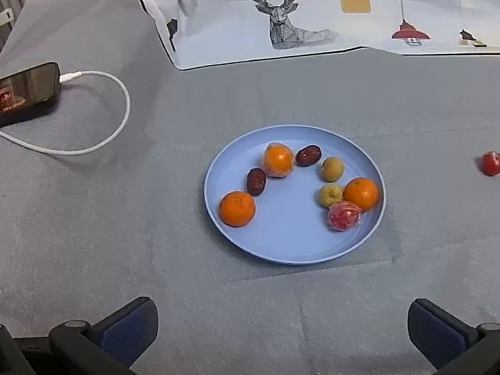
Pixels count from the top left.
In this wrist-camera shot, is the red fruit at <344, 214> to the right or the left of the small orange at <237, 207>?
right
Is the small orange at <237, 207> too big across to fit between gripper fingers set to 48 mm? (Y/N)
N.
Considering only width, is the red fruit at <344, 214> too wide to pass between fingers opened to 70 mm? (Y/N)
N.
